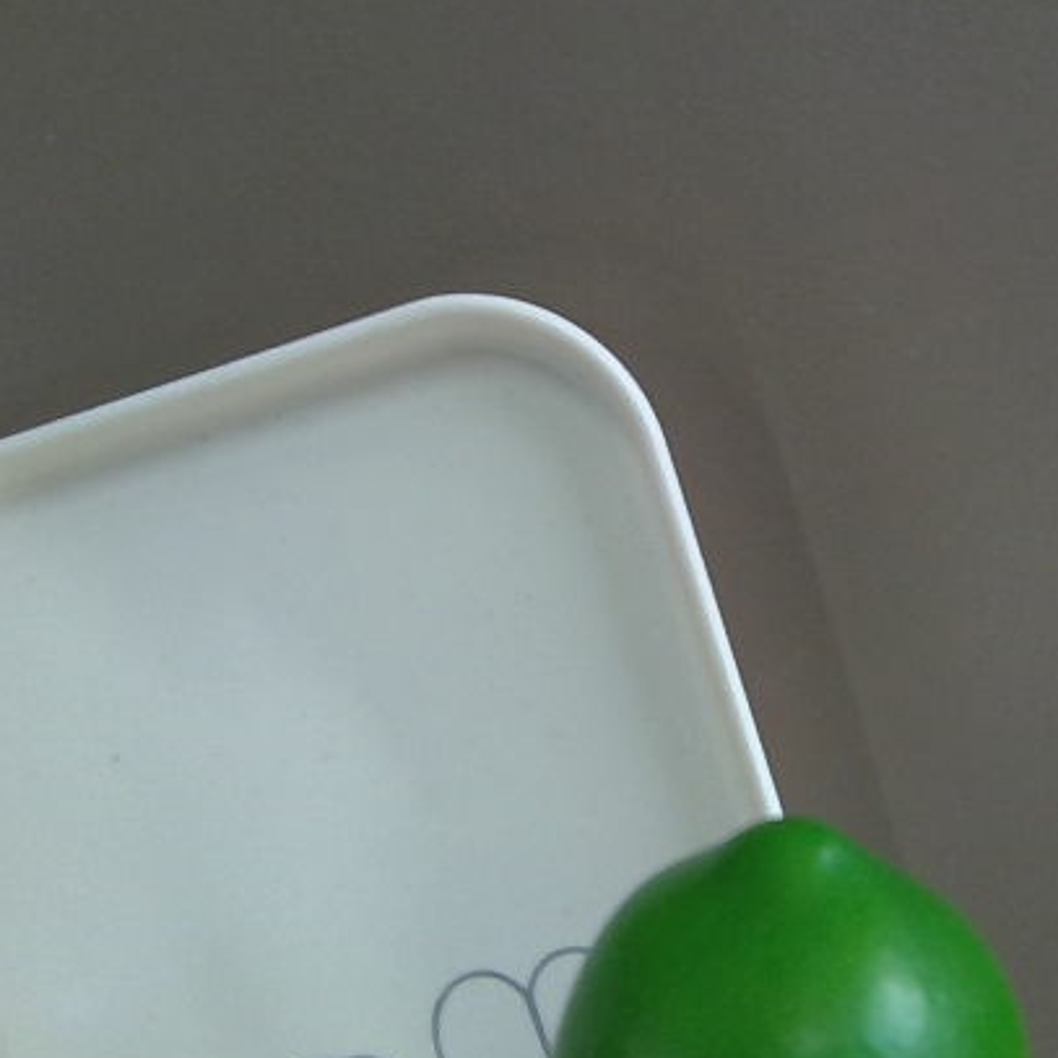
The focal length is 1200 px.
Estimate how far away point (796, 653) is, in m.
0.215
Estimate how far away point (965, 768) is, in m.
0.214
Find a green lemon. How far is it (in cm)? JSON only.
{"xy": [778, 976], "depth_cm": 12.4}
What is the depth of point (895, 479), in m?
0.208
